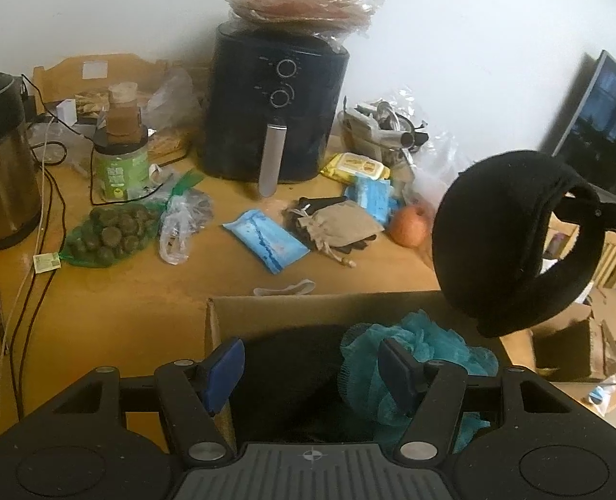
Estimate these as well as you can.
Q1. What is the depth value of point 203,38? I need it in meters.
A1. 0.748 m

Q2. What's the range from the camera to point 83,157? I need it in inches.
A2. 23.0 in

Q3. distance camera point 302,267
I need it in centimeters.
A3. 53.1 cm

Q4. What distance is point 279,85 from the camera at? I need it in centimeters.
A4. 52.1 cm

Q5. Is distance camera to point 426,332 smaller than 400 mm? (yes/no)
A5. yes

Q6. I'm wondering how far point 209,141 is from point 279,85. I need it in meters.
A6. 0.170 m

